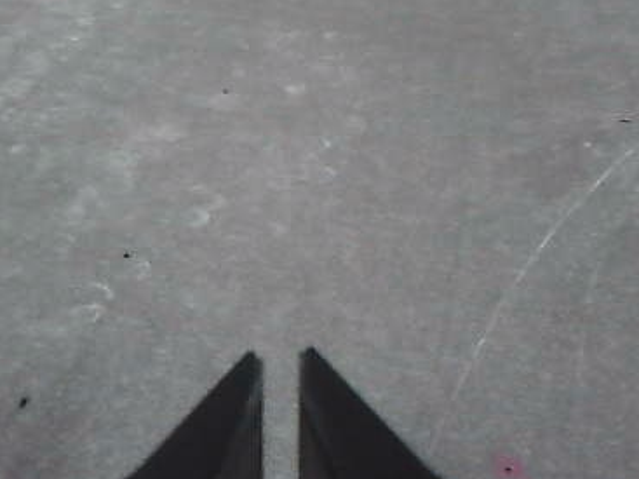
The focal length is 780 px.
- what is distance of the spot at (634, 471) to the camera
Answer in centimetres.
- 26.2 centimetres from the camera.
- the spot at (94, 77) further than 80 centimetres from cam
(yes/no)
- no
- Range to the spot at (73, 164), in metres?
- 0.382 metres or so.
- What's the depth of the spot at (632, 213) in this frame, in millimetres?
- Depth: 381 millimetres.
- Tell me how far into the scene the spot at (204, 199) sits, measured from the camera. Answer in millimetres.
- About 365 millimetres.
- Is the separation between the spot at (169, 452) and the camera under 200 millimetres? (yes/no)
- yes
